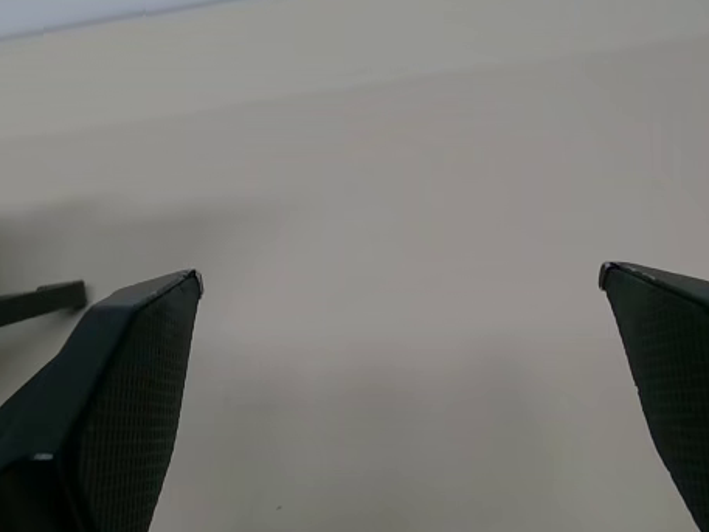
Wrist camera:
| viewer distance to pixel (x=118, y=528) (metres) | 0.069 |
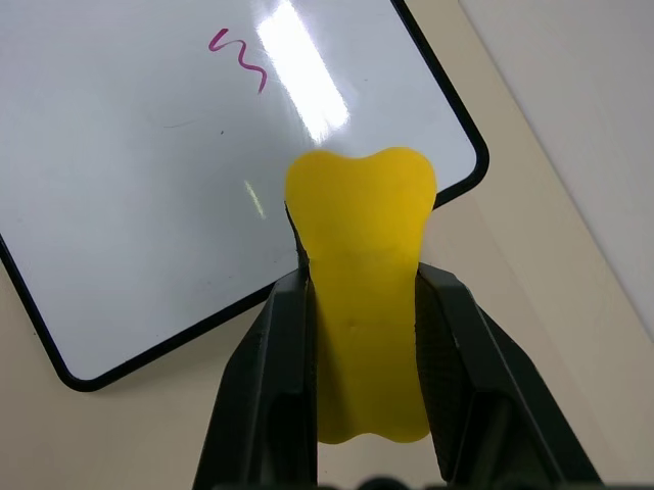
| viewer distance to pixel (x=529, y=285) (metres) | 0.257 |
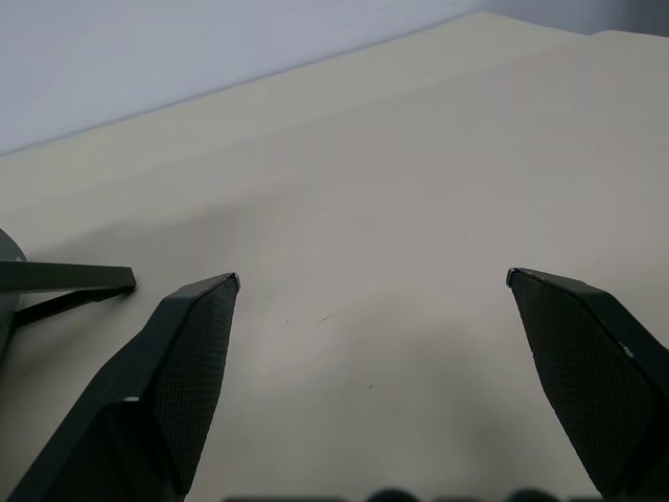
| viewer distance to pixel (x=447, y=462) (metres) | 0.114 |
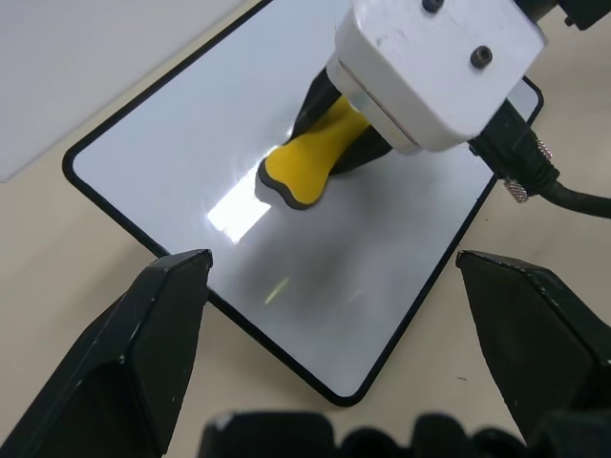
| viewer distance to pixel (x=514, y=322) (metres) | 0.079 |
